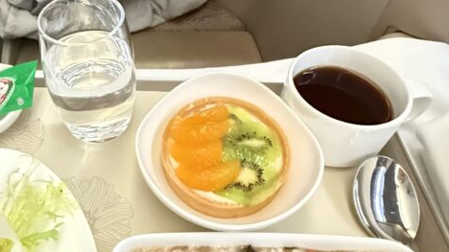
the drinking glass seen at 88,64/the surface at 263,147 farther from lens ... the drinking glass seen at 88,64
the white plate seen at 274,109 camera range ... 37.2 cm
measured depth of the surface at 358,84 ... 36.6 cm
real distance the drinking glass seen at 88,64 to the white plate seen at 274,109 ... 13.2 cm
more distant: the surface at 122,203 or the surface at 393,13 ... the surface at 393,13
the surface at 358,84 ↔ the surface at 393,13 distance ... 13.5 cm
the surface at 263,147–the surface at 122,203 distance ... 9.1 cm
